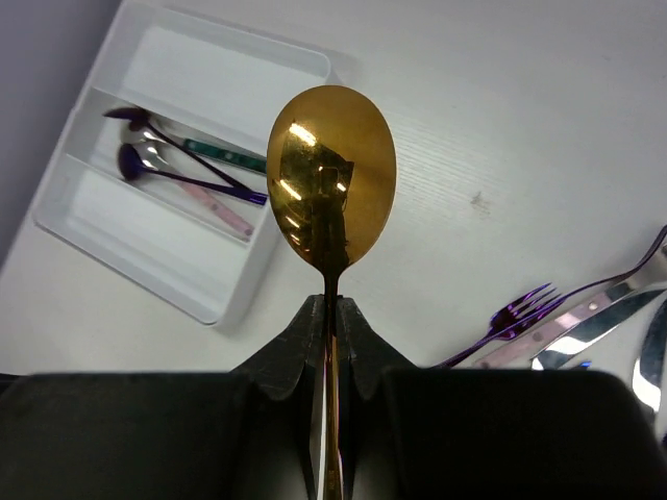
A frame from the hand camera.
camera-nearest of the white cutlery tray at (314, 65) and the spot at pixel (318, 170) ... spot at pixel (318, 170)
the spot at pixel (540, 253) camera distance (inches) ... 13
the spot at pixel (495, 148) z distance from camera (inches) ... 14
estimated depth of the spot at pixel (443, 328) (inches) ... 13
